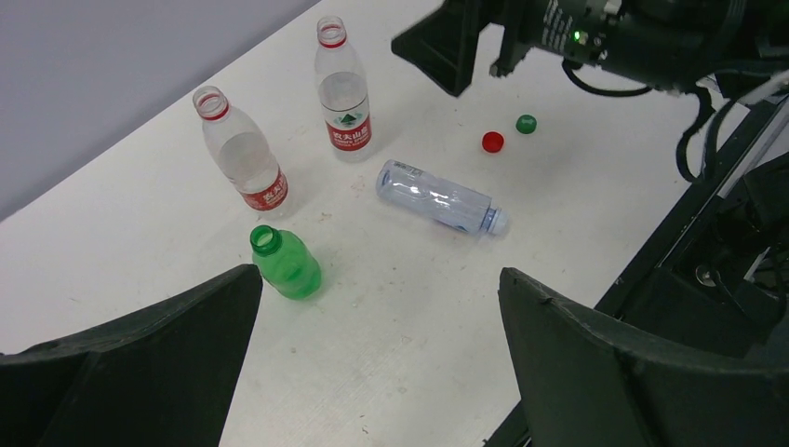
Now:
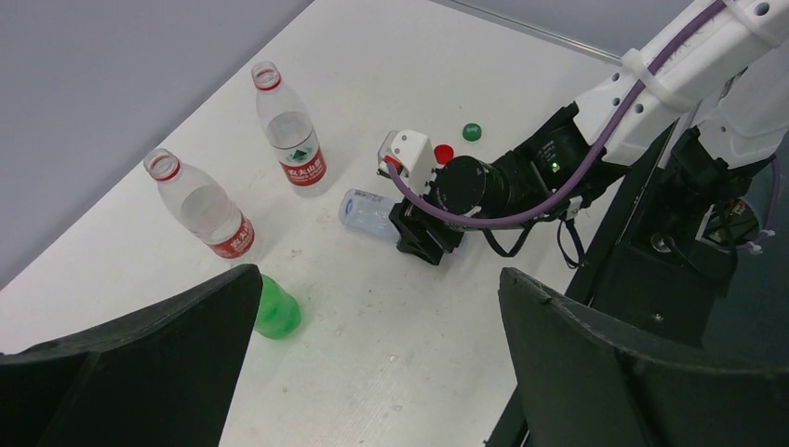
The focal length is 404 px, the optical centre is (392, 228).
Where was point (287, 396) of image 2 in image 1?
[295, 356]
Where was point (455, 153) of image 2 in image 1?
[505, 143]
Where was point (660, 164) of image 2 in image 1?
[720, 192]
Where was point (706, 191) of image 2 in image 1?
[768, 229]
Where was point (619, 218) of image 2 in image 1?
[665, 241]
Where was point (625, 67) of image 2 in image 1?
moved
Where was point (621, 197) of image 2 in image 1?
[672, 219]
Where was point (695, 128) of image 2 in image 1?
[779, 160]
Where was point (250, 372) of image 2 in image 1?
[262, 327]
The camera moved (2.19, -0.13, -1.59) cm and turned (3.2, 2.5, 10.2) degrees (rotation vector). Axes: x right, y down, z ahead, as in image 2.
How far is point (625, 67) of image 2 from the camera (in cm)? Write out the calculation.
Same point in image 1: it moved, so can't triangulate
Depth by eye: about 32.0 cm
